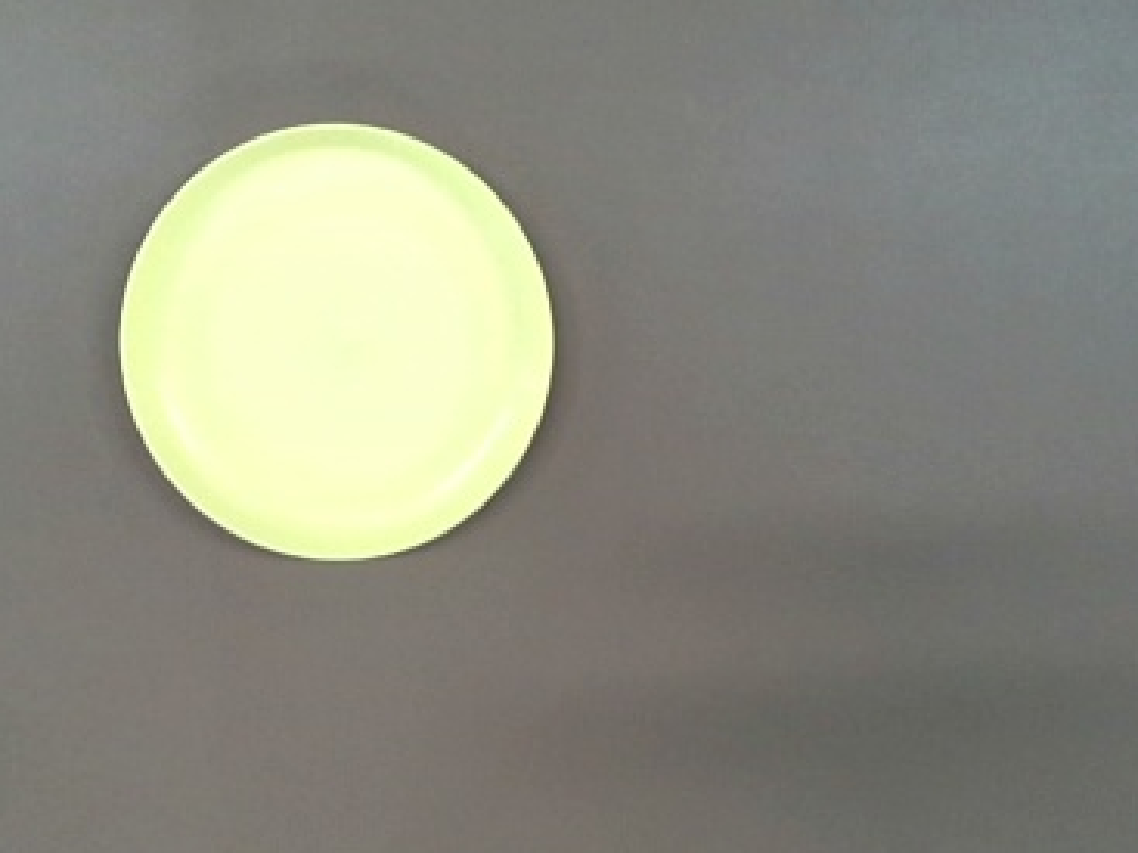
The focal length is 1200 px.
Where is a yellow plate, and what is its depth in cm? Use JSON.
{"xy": [339, 339], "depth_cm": 52.6}
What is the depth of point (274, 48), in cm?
50.7
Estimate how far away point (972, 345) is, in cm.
53.6
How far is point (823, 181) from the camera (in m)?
0.520
